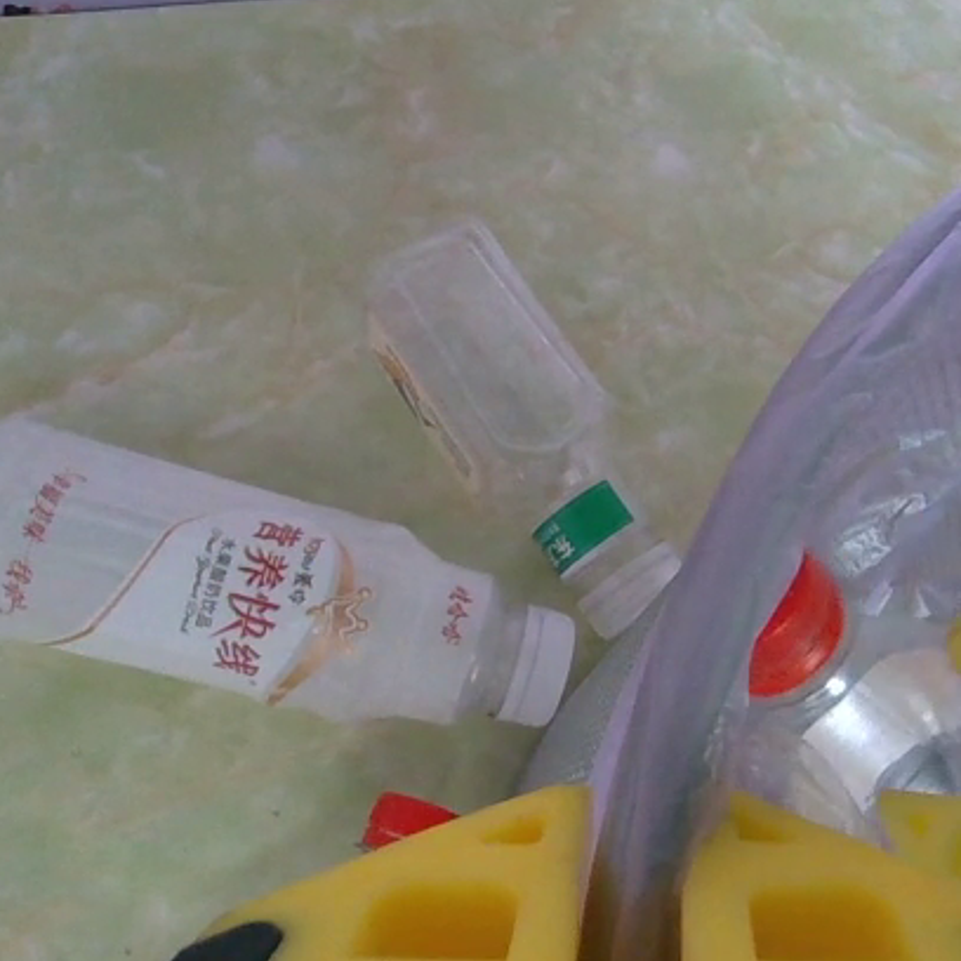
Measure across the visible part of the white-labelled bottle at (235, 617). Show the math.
True size ≈ 6.1 cm
Opposite edges: (219, 685), (266, 493)
Apparent size = sqrt((266 - 219)^2 + (685 - 493)^2) = 198 px
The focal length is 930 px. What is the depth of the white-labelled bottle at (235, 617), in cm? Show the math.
Depth = focal length * true size / apparent size = 930 * 6.1 / 198 = 28.7 cm
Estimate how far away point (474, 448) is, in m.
0.332
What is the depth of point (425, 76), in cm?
43.6
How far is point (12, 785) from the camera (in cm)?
30.1
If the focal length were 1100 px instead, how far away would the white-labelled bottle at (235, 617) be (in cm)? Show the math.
Depth = focal length * true size / apparent size = 1100 * 6.1 / 198 = 33.9 cm
